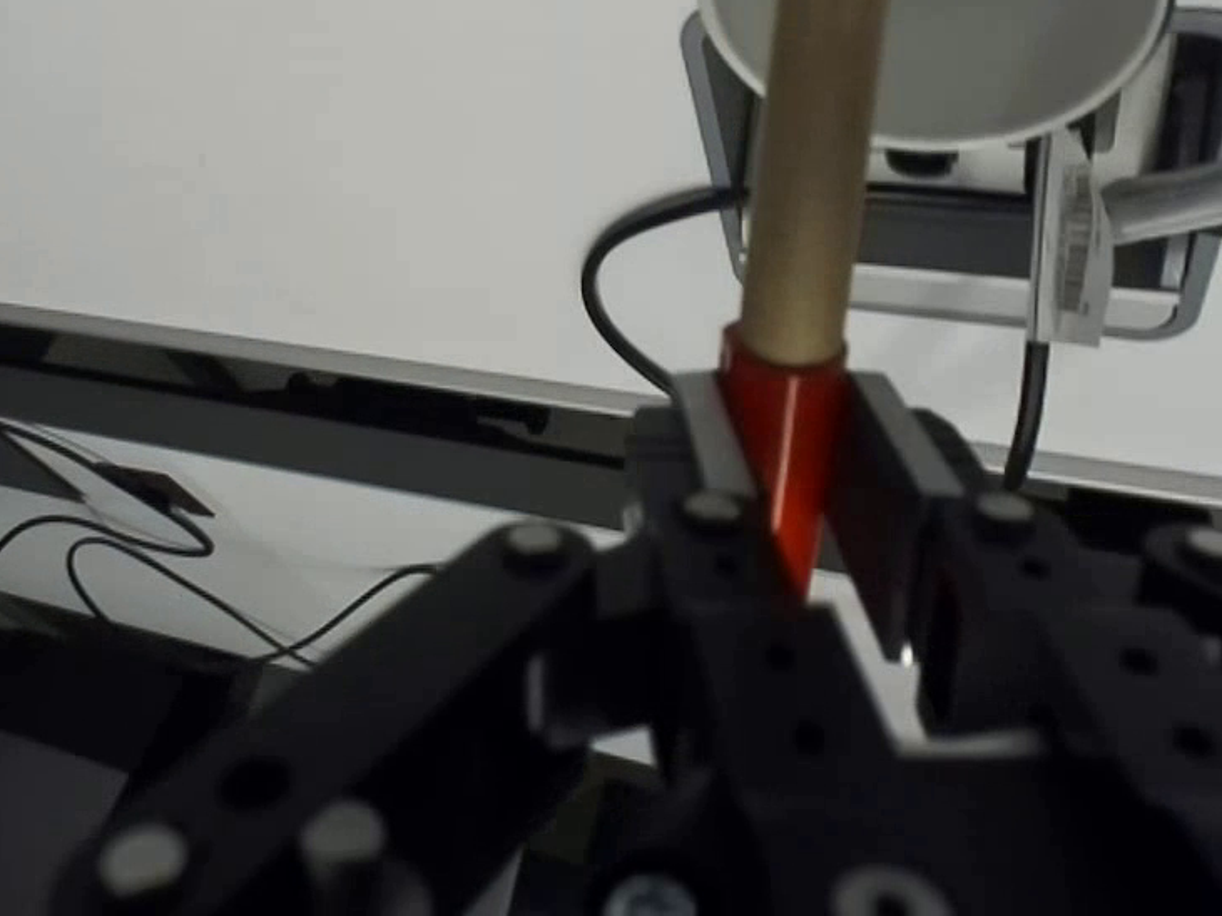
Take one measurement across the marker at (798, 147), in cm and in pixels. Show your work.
True size ≈ 1.3 cm
Edges: (755, 142), (868, 155)
Apparent size = √((868 − 755)² + (155 − 142)²) = 114 px
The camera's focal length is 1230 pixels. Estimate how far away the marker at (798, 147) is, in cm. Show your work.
Distance = focal length × true size ÷ apparent size = 1230 × 1.3 ÷ 114 = 14.0 cm
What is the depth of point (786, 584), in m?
0.114
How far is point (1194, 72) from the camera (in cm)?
33.7
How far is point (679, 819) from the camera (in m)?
0.091
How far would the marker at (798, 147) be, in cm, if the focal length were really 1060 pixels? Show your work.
Distance = focal length × true size ÷ apparent size = 1060 × 1.3 ÷ 114 = 12.1 cm
